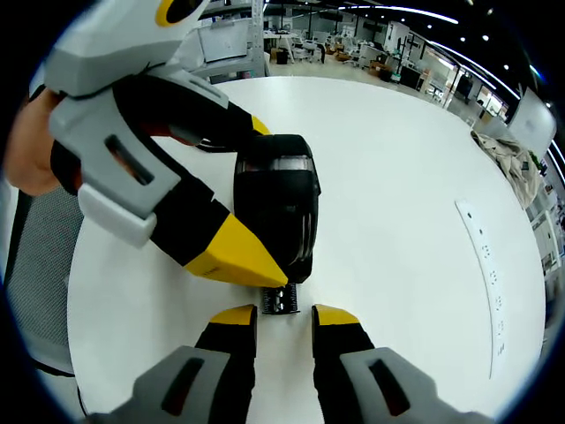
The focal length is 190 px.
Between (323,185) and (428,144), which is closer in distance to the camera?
(323,185)

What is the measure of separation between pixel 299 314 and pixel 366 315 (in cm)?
5.4

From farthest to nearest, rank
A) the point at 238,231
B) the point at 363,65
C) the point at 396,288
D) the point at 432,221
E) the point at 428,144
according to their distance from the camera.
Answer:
the point at 363,65 → the point at 428,144 → the point at 432,221 → the point at 396,288 → the point at 238,231

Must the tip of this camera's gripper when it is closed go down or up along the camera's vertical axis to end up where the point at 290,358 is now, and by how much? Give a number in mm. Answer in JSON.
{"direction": "down", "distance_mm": 38}

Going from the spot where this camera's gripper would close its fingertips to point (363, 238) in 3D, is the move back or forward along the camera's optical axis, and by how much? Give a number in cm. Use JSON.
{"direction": "forward", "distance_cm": 3.2}

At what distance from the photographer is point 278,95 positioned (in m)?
0.311

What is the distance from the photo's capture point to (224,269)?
67mm

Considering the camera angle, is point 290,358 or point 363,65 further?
point 363,65

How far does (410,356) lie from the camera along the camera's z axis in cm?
9.9

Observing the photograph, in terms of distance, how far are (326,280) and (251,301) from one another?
0.060m

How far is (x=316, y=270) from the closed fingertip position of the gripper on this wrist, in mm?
33

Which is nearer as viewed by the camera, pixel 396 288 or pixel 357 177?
pixel 396 288

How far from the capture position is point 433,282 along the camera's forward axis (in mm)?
133

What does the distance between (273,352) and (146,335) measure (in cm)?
11.2

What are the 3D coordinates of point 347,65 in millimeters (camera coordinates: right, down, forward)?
(1472, -3665, 3197)

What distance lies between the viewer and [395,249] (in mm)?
152

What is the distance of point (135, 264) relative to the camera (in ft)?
0.444

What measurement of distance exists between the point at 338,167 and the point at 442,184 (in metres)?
0.175

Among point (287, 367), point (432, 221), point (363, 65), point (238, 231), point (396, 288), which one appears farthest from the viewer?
point (363, 65)

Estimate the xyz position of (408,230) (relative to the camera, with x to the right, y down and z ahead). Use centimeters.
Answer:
(12.5, 1.3, 16.2)

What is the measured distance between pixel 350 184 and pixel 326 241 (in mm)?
75

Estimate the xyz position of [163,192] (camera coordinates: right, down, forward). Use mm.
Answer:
(-42, -9, 54)

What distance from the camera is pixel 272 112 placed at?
269 mm

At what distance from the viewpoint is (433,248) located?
0.497 feet

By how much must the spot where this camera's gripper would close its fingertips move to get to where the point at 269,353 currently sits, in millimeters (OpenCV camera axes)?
(-16, 35, -17)

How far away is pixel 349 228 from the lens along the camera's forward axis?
16.2cm

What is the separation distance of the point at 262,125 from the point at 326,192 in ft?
0.298
